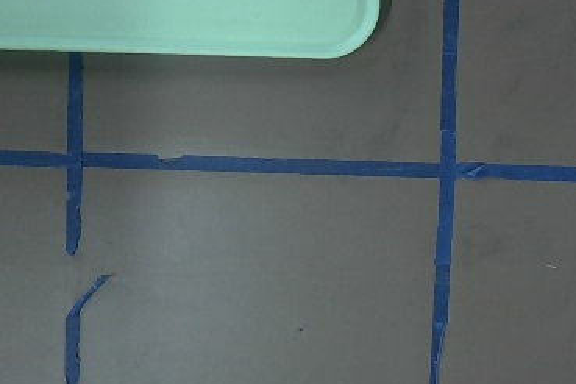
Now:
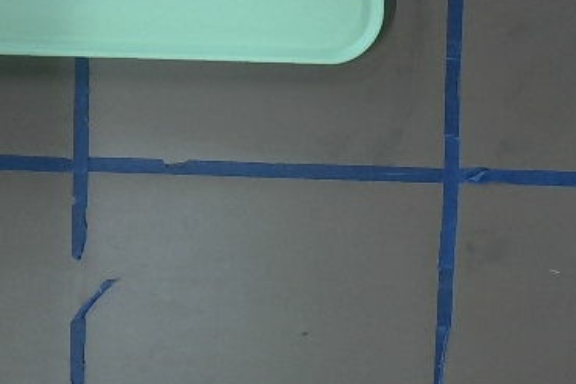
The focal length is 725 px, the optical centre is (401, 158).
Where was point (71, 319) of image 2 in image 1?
[65, 315]
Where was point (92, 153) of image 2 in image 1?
[86, 149]
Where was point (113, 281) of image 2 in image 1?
[107, 277]
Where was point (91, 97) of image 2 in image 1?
[85, 92]
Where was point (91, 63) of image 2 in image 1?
[84, 57]
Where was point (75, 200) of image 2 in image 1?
[69, 196]
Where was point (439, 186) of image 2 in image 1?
[436, 181]
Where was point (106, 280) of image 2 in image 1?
[101, 275]
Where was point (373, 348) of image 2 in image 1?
[370, 345]
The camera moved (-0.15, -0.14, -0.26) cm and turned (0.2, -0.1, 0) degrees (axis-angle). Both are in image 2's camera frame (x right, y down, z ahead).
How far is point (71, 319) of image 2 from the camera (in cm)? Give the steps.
Same point in image 1: (65, 315)
Lens distortion: small
Without the rotation = (65, 315) rotated by (-0.2, 0.1, 0) degrees = (66, 318)
Disparity in x = 66 - 71 = -5 px, too small to triangulate
Estimated depth ~ 48.6 cm
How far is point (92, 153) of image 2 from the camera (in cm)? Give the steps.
Same point in image 1: (86, 149)
Lens distortion: small
Without the rotation = (86, 149) rotated by (-0.2, 0.1, 0) degrees = (88, 152)
Disparity in x = 88 - 92 = -4 px, too small to triangulate
Estimated depth ~ 47.9 cm
